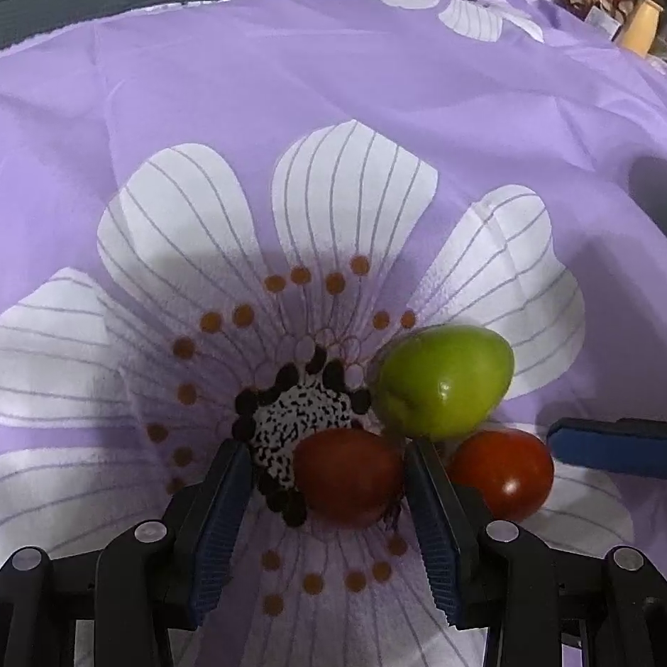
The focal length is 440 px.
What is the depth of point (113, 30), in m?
0.244
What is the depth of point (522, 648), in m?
0.048
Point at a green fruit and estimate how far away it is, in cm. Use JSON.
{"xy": [443, 379], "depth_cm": 11.5}
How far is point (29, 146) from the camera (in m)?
0.160
